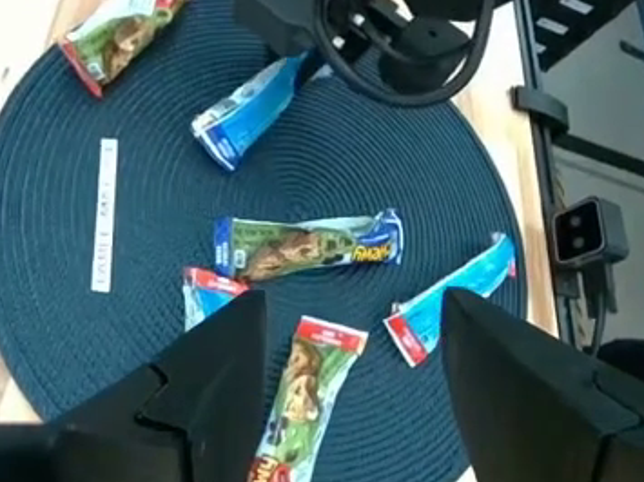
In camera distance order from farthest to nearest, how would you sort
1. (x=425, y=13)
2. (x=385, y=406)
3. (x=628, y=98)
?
(x=628, y=98)
(x=385, y=406)
(x=425, y=13)

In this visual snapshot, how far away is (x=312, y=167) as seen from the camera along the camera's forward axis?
41.3 centimetres

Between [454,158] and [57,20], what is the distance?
12.12 inches

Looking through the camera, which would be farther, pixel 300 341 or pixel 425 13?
pixel 300 341

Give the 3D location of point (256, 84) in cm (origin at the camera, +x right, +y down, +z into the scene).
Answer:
(-4.4, -10.6, 39.0)

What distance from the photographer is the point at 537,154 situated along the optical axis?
520 millimetres

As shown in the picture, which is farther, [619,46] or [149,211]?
[619,46]

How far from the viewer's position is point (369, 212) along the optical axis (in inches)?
16.55

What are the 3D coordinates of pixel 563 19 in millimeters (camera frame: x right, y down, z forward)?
(323, -298, 780)

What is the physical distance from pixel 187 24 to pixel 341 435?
300mm

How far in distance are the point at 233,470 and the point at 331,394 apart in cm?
26.8

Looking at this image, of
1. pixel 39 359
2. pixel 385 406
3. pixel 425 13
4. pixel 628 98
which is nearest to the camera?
pixel 425 13

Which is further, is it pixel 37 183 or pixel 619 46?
pixel 619 46

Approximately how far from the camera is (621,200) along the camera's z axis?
1863mm

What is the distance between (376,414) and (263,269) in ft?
0.368

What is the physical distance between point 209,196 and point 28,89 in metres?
0.128

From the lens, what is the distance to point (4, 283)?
30.5 cm

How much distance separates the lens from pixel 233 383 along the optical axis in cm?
7.5

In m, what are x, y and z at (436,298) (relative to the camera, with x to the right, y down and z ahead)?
(0.074, 0.037, 0.390)

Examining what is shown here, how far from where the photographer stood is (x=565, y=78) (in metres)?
1.987

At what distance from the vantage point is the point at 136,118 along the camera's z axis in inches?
14.65

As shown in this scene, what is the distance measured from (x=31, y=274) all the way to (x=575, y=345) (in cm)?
38.2

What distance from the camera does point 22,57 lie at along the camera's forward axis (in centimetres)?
35.7
